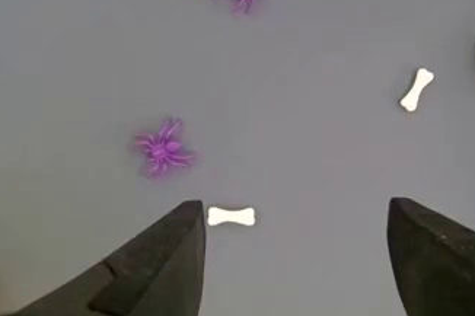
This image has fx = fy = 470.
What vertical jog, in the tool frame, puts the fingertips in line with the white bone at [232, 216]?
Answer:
6.6 centimeters down.
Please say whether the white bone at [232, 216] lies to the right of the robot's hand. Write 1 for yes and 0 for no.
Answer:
0
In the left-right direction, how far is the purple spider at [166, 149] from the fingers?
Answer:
5.4 centimeters to the left.
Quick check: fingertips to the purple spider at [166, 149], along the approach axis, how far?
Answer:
Approximately 13.0 centimeters.
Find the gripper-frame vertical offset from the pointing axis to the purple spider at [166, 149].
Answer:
3.0 centimeters down.
